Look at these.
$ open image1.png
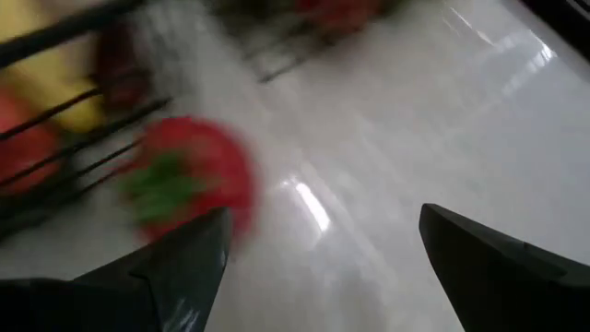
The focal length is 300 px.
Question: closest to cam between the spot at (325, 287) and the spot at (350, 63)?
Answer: the spot at (325, 287)

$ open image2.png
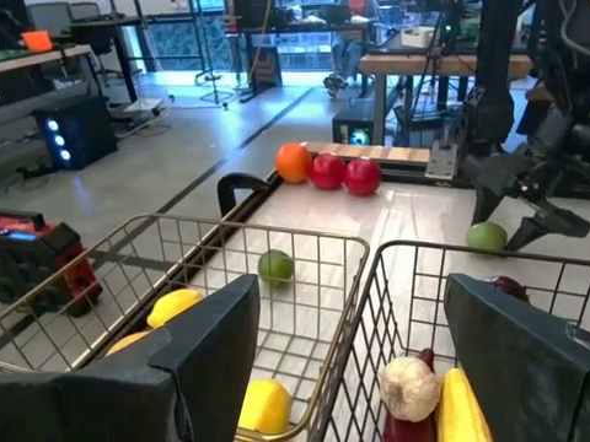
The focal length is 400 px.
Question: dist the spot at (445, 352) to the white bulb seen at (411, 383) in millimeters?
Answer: approx. 129 mm

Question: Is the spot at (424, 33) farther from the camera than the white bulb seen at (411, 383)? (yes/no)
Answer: yes

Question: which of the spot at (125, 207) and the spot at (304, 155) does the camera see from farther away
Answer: the spot at (125, 207)

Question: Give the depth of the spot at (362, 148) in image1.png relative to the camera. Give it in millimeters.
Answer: approx. 214 mm

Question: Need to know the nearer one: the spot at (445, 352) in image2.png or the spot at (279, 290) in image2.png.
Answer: the spot at (445, 352) in image2.png

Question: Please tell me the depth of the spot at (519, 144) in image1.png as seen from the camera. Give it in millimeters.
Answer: approx. 220 mm

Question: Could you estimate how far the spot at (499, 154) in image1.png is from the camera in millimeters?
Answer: approx. 217 mm

